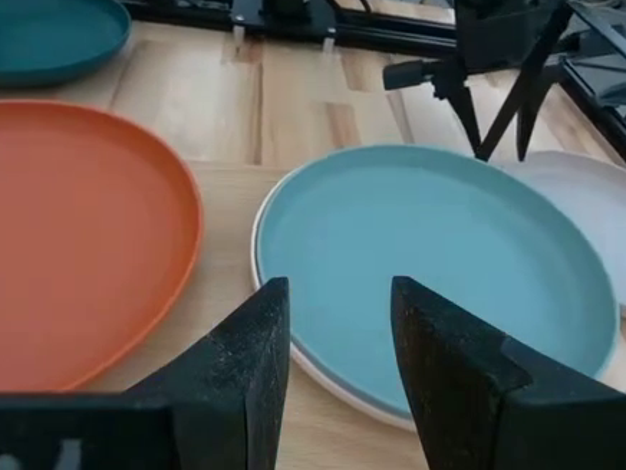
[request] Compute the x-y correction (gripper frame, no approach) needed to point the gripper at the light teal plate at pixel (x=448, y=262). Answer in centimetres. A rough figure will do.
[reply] 8 right / 7 down
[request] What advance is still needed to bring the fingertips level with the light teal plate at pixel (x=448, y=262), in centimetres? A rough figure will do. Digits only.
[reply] 15
